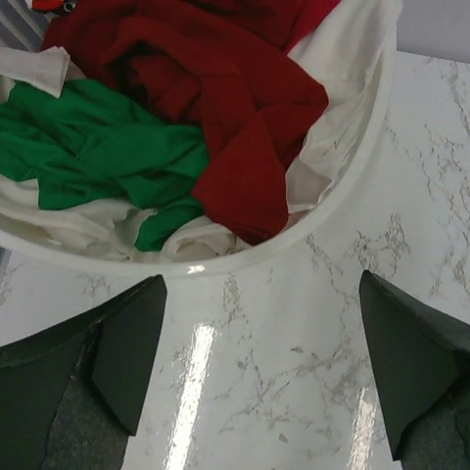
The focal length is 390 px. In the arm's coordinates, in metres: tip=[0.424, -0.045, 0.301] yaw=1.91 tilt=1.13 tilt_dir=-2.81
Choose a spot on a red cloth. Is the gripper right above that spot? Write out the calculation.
Red cloth: pixel (197, 69)
Going straight down, the gripper lands at: (261, 318)
Offset right in the picture ≈ -0.049 m
Offset up in the picture ≈ 0.185 m
Picture right, in the arm's axes = (cos(yaw), sin(yaw)) = (cos(1.91), sin(1.91)) = (-0.333, 0.943)
Picture up, in the arm's axes = (-sin(yaw), cos(yaw)) = (-0.943, -0.333)
Move = offset right * picture right + offset up * picture up = -0.049 * (-0.333, 0.943) + 0.185 * (-0.943, -0.333) = (-0.158, -0.108) m
New position = tip + move = (0.424, -0.045) + (-0.158, -0.108) = (0.266, -0.153) m
Distance to move = sqrt((-0.158)^2 + (-0.108)^2) = 0.191 m
Lined up (within 0.02 m)? 0.191 >= 0.02, so no
